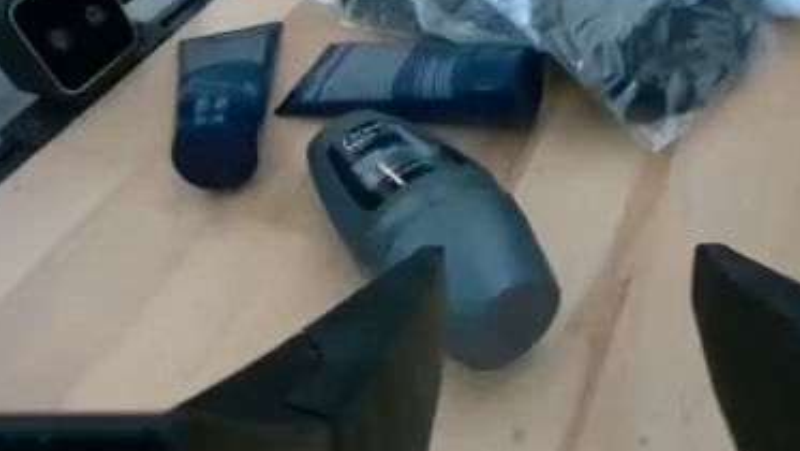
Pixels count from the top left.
Along the line the hand is pointing, how far ahead of the fingertips does the small tube at (434,82) lie? Answer in a sentence.
In the gripper's forward direction, the gap from the tips to the small tube at (434,82) measures 14.7 cm.

I'm aiming for the small tube at (434,82): left or right from here? Answer in a sentence.
The lateral correction needed for the small tube at (434,82) is to the left.

